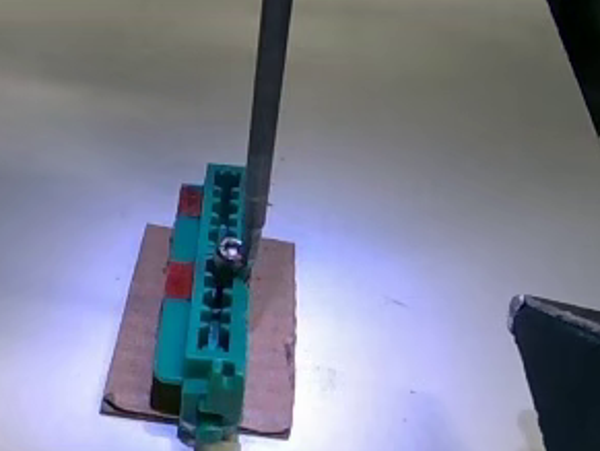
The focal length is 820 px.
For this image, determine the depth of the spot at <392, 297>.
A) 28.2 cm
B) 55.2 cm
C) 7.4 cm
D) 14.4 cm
D
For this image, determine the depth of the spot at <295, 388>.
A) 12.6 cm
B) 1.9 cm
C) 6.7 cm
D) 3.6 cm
A
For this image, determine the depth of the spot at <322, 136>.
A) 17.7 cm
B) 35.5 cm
A
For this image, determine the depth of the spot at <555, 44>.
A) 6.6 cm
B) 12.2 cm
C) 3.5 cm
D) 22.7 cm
D
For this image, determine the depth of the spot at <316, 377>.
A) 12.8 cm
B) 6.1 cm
A
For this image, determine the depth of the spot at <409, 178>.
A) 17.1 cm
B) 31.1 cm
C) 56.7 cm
A
